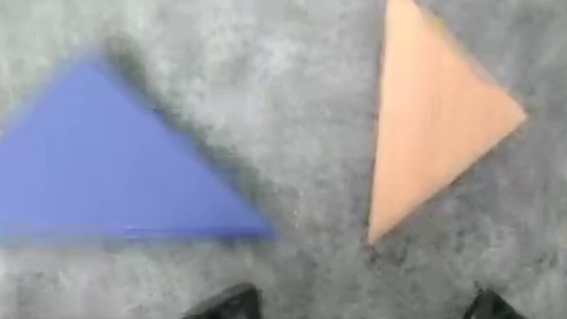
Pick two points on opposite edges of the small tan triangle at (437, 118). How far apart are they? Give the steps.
Actual size ≈ 2.4 cm
Edges: (378, 114), (520, 125)
Apparent size = √((520 - 378)² + (125 - 114)²) = 142 px
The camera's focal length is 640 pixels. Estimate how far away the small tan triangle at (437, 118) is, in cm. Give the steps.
Depth = focal length · actual size / apparent size = 640 · 2.4 / 142 = 10.8 cm
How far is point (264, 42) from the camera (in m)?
0.119
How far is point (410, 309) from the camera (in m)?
0.122
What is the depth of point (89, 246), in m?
0.120
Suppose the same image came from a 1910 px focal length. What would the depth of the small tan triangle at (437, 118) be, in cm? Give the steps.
Depth = focal length · actual size / apparent size = 1910 · 2.4 / 142 = 32.3 cm
